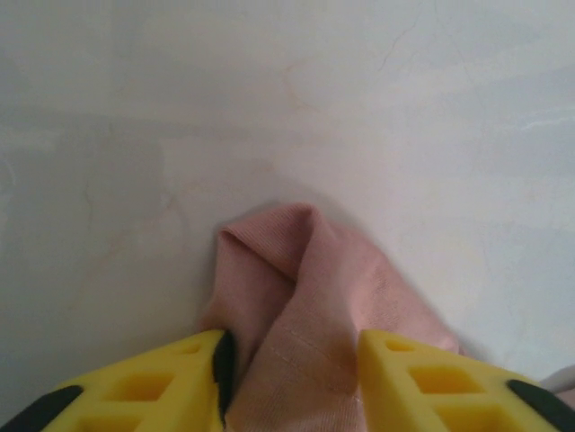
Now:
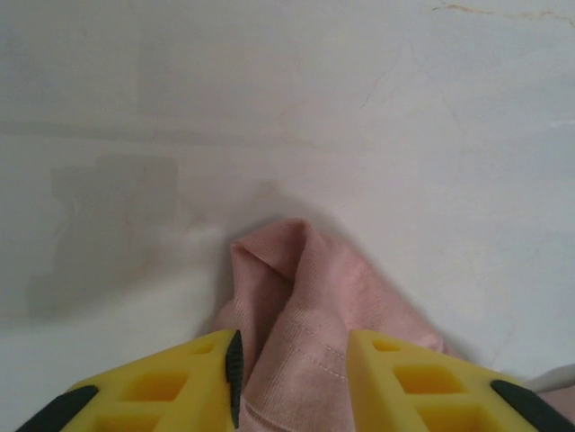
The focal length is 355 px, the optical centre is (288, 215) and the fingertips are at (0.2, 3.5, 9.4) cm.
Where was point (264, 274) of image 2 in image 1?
[259, 269]
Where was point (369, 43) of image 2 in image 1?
out of view
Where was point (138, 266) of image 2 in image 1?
[101, 255]
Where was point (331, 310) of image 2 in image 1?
[341, 311]
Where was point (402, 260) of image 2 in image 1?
[418, 254]
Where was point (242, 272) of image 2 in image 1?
[232, 264]
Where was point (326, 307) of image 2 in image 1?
[335, 307]
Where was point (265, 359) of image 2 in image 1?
[259, 364]
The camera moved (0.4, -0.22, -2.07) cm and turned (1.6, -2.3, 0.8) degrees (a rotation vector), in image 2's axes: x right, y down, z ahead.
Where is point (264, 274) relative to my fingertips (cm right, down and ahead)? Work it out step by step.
Same point in image 1: (259, 269)
Lens distortion: small
Corrected for the turn = (259, 269) rotated by (-1.6, 2.3, -0.8) degrees = (274, 279)
Shift in x = 274 − 264 = 10 px
Pixels from centre = 274 − 288 = -14 px
Depth = (focal length × move right − pixels from centre × move ahead) ÷ shift = (355 × 0.4 − (-14) × (-2.07)) ÷ 10 = (142 − 28.98) ÷ 10 = 113.02 ÷ 10 = 11.3 cm
Right of the camera = (x − centre x) × depth ÷ focal length = (264 − 288) × 11.3 ÷ 355 = -0.8 cm
Down from the camera = (y − centre y) × depth ÷ focal length = (274 − 215) × 11.3 ÷ 355 = 1.9 cm
Offset = (right, down, depth) − fingertips = (-0.8, 1.9, 11.3) − (0.2, 3.5, 9.4) = (-1.0, -1.6, 1.9) cm
Would closing now pinch that exact spot? no
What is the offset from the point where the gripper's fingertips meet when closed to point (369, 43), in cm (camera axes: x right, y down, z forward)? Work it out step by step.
Same point in image 1: out of view, so can't triangulate
Depth by eye ≈ 13.1 cm
Right of the camera = (x − centre x) × depth ÷ focal length = (369 − 288) × 13.1 ÷ 355 = 3.0 cm
Down from the camera = (y − centre y) × depth ÷ focal length = (43 − 215) × 13.1 ÷ 355 = -6.3 cm
Offset = (right, down, depth) − fingertips = (3.0, -6.3, 13.1) − (0.2, 3.5, 9.4) = (2.8, -9.8, 3.7) cm
Would closing now pinch that exact spot? no
